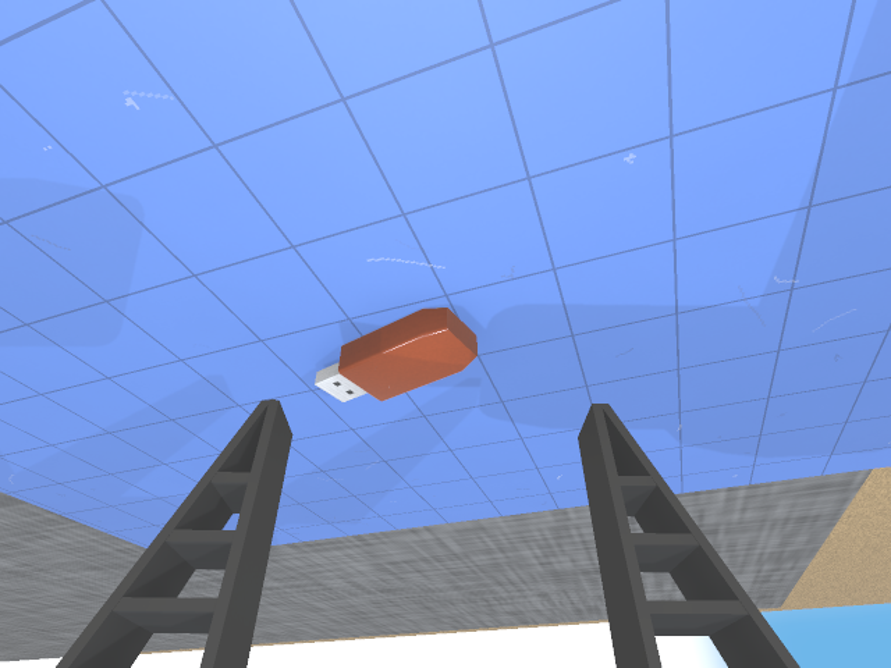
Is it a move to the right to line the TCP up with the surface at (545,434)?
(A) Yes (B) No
A

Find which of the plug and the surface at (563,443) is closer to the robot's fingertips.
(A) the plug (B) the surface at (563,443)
A

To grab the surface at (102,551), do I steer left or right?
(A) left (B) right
A

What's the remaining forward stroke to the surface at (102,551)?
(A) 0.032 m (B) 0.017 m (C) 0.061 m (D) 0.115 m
A

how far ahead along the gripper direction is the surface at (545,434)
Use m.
0.029 m

